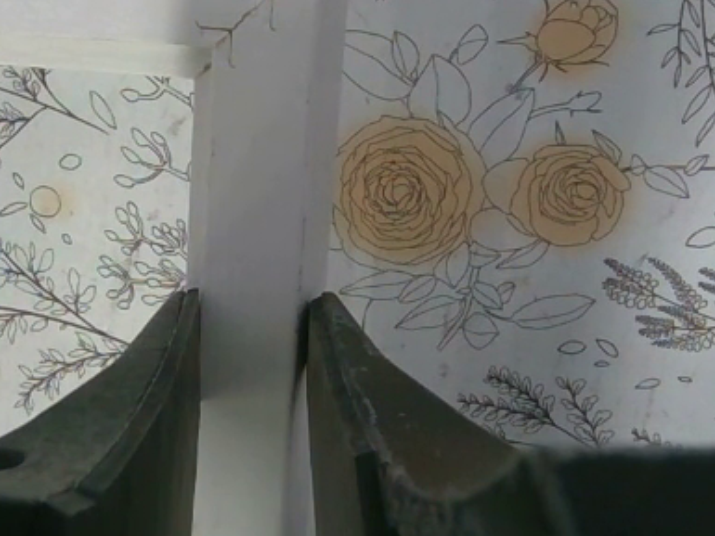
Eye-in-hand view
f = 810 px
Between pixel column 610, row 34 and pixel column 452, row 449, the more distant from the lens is pixel column 610, row 34.
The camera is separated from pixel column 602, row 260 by 21.1 cm.
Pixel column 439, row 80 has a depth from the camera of 19.9 cm.
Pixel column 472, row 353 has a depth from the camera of 21.9 cm.
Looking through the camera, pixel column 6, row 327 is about 22.3 cm away.
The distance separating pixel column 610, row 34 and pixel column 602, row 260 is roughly 5.6 cm.
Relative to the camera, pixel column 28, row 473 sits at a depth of 6.7 cm.
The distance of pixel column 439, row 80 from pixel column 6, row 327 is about 13.9 cm.
